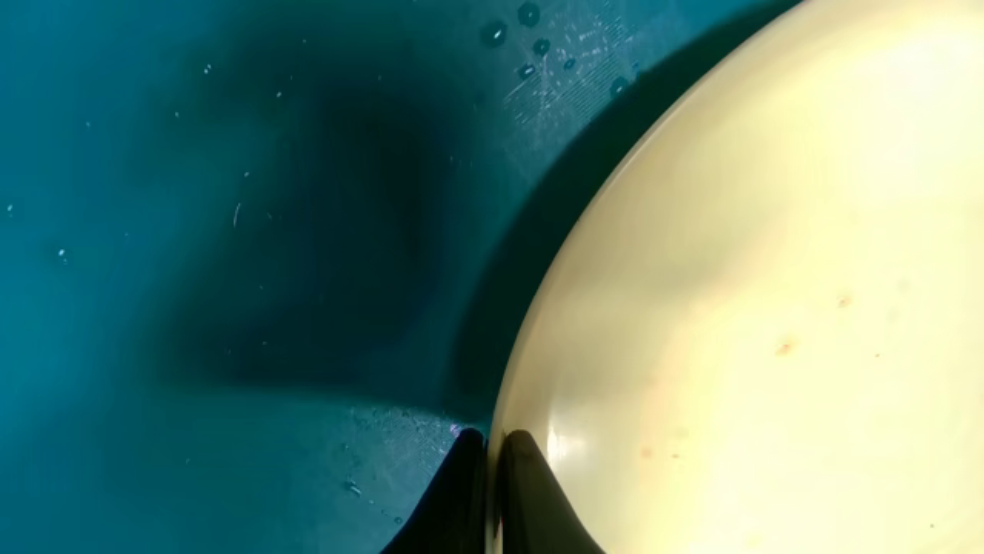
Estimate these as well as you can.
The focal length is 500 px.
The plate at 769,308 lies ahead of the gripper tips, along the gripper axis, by 21 millimeters.
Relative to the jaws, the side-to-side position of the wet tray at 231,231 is 46 millimeters left.
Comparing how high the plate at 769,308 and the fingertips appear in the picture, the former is higher.
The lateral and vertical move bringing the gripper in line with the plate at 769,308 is 59 millimeters right and 20 millimeters up.
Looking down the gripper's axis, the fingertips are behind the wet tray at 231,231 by 12 millimeters.
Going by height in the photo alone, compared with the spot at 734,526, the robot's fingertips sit higher.
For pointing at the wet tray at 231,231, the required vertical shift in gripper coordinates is up.
